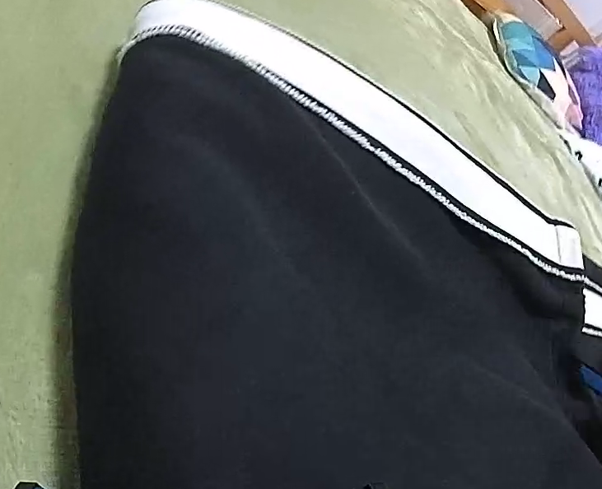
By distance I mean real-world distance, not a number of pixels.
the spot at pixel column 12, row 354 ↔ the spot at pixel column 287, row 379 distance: 72 mm
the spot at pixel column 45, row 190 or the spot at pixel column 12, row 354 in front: the spot at pixel column 12, row 354
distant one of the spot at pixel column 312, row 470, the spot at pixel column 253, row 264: the spot at pixel column 253, row 264
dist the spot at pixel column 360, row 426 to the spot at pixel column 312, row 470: 24 mm
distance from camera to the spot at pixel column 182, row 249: 137 mm
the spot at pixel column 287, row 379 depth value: 133 mm
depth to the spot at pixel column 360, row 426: 139 mm
